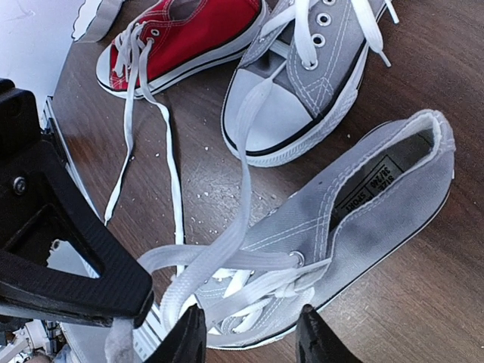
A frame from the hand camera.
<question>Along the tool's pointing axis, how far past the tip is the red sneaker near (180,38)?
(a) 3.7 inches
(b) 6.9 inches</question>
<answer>b</answer>
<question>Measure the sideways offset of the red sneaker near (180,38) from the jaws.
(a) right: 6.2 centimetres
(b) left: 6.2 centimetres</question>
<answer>b</answer>
